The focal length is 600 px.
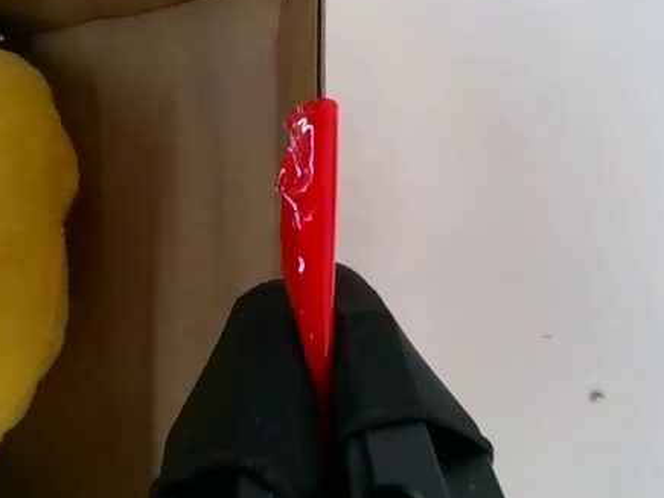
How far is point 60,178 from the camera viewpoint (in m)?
0.138

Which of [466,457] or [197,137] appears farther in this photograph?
[197,137]

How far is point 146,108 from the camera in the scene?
0.544 ft

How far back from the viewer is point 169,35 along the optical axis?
6.44 inches

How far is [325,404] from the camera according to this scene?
6.6 cm

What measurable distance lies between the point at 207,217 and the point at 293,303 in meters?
0.090

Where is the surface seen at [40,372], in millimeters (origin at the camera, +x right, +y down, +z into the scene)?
(-66, 28, 129)

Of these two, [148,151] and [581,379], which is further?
[581,379]

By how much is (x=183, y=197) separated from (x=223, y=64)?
3.7 cm

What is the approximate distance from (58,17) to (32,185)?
2.61 inches

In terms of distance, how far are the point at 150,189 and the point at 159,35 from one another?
0.044 m

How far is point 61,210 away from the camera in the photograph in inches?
5.47

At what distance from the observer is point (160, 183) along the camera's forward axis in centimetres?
16.3

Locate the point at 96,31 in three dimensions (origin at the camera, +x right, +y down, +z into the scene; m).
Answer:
(-0.069, -0.064, 0.168)

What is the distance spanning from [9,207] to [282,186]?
2.84 inches

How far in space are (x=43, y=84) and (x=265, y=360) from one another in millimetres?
115

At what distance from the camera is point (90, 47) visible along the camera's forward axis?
169 mm

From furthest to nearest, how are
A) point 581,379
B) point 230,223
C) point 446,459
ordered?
point 581,379, point 230,223, point 446,459

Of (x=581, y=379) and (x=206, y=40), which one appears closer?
(x=206, y=40)

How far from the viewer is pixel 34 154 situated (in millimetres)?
128

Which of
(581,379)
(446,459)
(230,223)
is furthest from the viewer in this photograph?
(581,379)

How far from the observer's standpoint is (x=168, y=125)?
0.164 m

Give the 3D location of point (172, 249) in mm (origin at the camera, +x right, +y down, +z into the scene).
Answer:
(-43, 0, 158)
